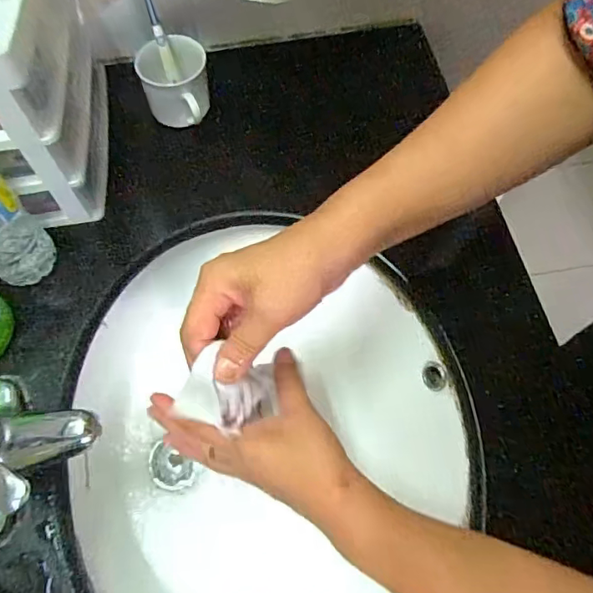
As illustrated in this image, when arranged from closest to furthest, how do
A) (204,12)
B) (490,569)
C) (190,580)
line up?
1. (490,569)
2. (190,580)
3. (204,12)

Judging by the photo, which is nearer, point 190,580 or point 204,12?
point 190,580

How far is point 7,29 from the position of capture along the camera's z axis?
0.429 metres

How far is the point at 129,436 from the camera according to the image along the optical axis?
61.3 cm

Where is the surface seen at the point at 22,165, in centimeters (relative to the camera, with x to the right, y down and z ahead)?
(-27.0, -12.8, 47.9)

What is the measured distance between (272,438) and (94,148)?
0.405 metres

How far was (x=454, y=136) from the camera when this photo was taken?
12.95 inches

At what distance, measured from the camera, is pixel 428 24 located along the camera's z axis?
0.687m

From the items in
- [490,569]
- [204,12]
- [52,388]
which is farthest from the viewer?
[204,12]

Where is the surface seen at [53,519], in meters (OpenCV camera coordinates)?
(-0.209, 0.189, 0.447)

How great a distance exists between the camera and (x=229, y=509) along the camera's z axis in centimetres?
59.7

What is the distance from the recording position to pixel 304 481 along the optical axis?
1.195 feet

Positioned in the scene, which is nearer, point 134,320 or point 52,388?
point 52,388

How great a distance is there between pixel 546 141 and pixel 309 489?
0.893 ft

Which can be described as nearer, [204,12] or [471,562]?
[471,562]

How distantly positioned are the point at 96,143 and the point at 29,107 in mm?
194

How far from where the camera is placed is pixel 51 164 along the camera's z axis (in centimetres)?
45.4

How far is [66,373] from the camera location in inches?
19.58

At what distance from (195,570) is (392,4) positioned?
701mm

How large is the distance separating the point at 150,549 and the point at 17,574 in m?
0.152

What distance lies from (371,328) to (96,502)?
1.180 feet

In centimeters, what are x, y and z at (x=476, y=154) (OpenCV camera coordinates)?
(11.2, -9.0, 33.3)

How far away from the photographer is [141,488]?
1.930 ft
